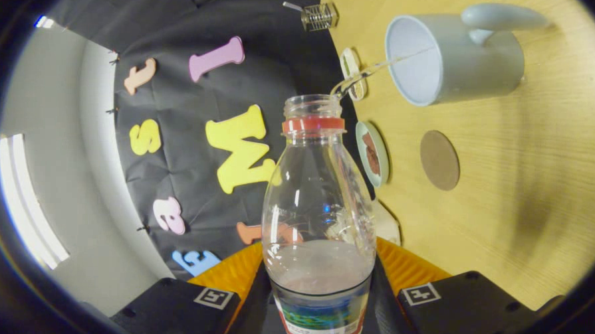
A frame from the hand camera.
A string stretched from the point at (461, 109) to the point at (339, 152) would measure 21.1 cm.
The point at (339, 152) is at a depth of 9.6 cm.
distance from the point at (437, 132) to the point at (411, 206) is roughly 24.1 cm
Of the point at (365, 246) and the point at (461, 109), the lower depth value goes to the point at (365, 246).
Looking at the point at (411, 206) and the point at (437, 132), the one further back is the point at (411, 206).
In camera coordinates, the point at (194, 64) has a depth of 85.1 cm.
